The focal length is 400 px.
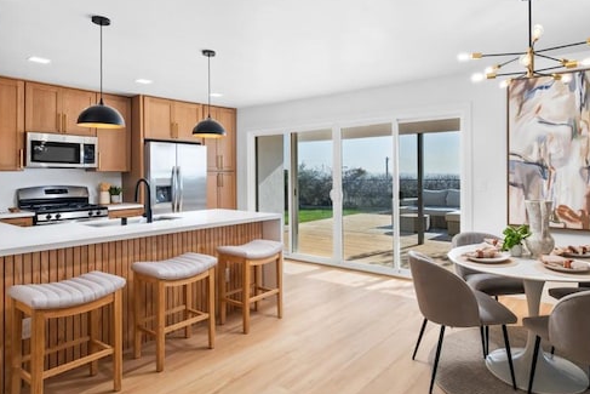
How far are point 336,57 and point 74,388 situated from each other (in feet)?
10.3

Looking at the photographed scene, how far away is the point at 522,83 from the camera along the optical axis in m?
3.63

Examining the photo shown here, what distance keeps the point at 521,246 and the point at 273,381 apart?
1.79m

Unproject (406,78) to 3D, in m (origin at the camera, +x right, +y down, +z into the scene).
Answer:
(1.26, -1.34, 4.36)

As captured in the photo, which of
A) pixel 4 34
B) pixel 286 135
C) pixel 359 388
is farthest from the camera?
pixel 286 135

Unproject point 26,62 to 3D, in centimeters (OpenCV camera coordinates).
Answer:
(-255, -129, 400)

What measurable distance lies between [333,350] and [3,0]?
3.13 meters

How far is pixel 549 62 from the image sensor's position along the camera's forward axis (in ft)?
11.4

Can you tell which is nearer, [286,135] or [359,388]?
[359,388]

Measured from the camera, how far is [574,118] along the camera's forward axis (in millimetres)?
3341

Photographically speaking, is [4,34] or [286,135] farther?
[286,135]

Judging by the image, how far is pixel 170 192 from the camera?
18.4ft

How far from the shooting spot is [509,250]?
8.41ft

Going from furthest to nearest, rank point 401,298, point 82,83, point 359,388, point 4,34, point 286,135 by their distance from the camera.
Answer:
point 286,135
point 82,83
point 401,298
point 4,34
point 359,388

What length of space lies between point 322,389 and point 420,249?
2.80 meters

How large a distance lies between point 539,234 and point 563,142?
149cm

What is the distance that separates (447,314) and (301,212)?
3.76 meters

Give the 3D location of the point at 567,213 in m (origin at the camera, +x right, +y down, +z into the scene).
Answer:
(2.48, 0.16, 3.45)

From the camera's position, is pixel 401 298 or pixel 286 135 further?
pixel 286 135

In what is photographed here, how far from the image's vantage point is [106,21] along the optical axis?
9.48 feet

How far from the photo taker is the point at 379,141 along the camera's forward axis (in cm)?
492

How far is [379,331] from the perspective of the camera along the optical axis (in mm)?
3198

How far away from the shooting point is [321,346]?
2980 mm
